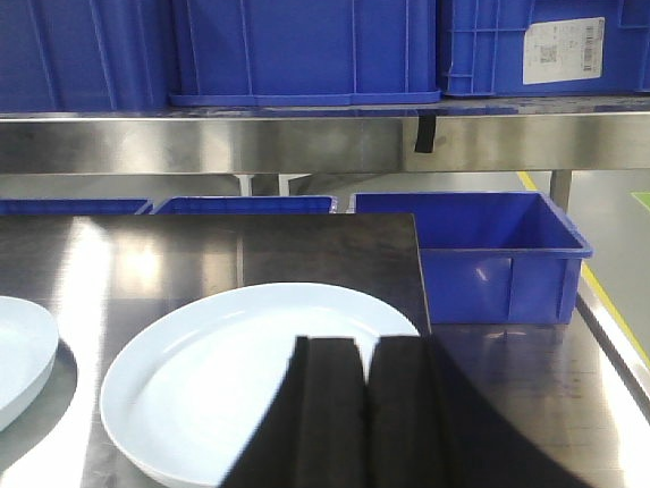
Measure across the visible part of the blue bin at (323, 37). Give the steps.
True span ≈ 33.0 cm
Opposite edges: (177, 37), (435, 37)
Apparent span = 435 − 177 = 258 px
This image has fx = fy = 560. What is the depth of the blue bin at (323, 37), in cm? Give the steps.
Distance = focal length × true span ÷ apparent span = 560 × 33.0 ÷ 258 = 71.6 cm
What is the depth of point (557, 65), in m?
0.745
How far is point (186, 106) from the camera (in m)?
0.736
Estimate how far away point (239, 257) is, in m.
0.519
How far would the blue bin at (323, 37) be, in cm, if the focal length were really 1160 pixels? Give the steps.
Distance = focal length × true span ÷ apparent span = 1160 × 33.0 ÷ 258 = 148.4 cm
